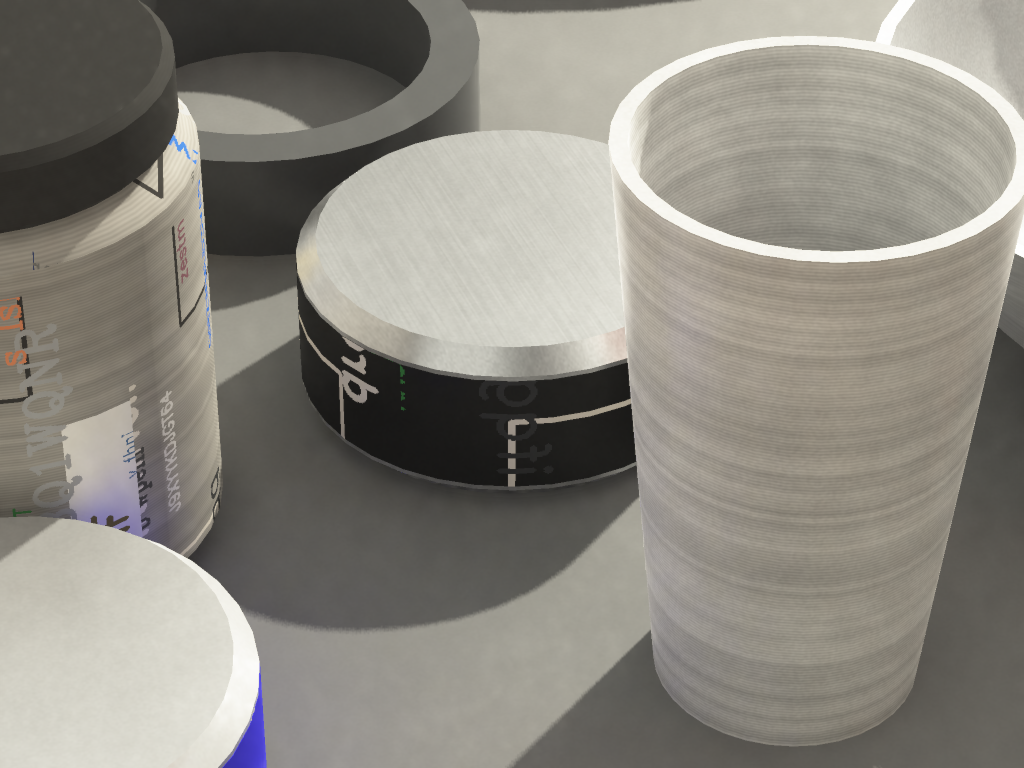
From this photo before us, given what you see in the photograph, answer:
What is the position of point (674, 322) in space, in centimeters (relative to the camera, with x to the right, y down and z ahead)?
(2.6, -1.0, 48.7)

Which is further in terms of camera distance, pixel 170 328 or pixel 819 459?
pixel 170 328

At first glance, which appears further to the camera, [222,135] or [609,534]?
[222,135]

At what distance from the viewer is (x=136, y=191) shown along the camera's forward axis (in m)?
0.52

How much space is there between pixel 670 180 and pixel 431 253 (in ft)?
0.30

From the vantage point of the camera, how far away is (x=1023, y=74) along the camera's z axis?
0.66 meters

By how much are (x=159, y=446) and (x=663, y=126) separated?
110 millimetres

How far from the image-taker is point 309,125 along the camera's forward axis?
0.70 metres

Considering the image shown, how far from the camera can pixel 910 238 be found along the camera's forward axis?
1.731 ft

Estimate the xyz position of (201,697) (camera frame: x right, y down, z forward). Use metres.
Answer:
(-0.050, 0.051, 0.496)

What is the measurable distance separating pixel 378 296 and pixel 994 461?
0.412ft

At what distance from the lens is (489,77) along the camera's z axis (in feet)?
2.37

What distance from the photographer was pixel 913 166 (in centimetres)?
52.1

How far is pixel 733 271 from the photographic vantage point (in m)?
0.47

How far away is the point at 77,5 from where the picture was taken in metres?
0.54

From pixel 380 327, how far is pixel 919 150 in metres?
0.12

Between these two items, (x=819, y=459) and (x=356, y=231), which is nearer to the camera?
(x=819, y=459)
